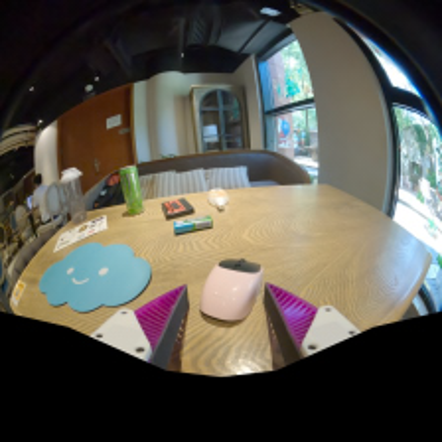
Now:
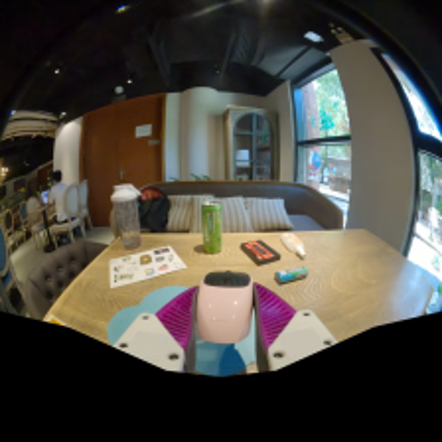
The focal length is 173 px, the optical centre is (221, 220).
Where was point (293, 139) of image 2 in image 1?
[259, 109]
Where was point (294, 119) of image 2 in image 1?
[260, 90]
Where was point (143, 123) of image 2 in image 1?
[113, 114]
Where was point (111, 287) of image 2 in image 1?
[54, 251]
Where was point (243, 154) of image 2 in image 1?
[211, 130]
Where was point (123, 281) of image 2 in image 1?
[62, 245]
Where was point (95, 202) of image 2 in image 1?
hidden
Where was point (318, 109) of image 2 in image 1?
[283, 78]
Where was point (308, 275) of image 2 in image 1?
[214, 225]
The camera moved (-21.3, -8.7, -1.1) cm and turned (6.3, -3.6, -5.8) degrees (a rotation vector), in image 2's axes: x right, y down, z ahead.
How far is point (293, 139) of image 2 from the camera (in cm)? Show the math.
In image 1: (259, 109)
Lens distortion: too large to triangulate
Depth ≈ 210.5 cm
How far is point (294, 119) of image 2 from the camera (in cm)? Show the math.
In image 1: (260, 90)
Lens distortion: too large to triangulate
Depth ≈ 201.8 cm
